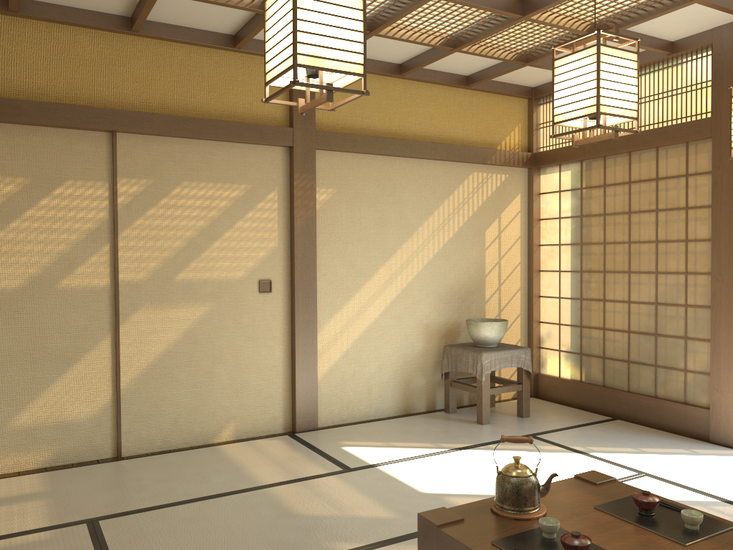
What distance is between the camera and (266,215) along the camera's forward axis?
488 cm

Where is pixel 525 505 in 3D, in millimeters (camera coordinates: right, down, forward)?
(616, 894, 2465)

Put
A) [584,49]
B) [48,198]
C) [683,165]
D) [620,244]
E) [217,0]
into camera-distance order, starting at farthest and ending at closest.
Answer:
[620,244]
[683,165]
[48,198]
[217,0]
[584,49]

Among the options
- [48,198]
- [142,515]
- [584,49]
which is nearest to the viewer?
[584,49]

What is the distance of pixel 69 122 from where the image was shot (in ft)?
13.5

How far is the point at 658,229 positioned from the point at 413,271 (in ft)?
6.60

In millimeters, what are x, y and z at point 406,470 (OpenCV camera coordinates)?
(253, 1244, 4035)

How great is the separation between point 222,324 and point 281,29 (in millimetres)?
3259

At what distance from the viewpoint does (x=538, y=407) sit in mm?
5709

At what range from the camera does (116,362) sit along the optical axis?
14.3ft

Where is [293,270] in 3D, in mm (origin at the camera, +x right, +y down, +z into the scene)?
(-564, -36, 4925)

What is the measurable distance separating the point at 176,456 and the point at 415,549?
2085mm

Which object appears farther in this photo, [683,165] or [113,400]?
[683,165]

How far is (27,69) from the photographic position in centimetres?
405

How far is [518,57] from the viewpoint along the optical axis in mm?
5028

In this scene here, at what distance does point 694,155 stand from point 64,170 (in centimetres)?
452

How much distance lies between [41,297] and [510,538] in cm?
333

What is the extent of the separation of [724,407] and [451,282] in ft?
7.67

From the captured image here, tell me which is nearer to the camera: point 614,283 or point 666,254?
point 666,254

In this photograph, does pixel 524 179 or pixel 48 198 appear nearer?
pixel 48 198

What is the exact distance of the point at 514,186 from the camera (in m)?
6.11

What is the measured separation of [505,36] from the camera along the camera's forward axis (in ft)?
15.5

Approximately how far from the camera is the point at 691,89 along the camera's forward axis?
4800mm
